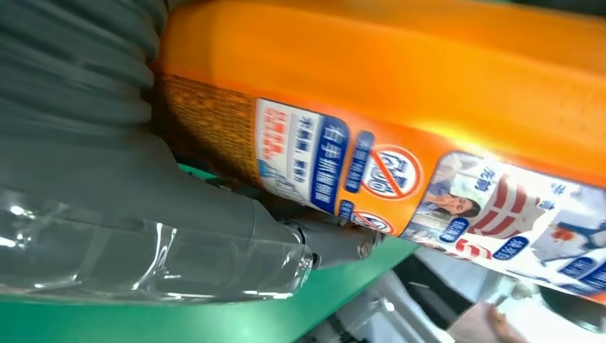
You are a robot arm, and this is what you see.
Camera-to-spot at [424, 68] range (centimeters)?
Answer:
6.8 cm
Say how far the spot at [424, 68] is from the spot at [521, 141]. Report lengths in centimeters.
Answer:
2.5 cm
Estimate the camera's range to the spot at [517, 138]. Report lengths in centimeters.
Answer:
6.7 cm
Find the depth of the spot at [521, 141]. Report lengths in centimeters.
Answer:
6.7 cm
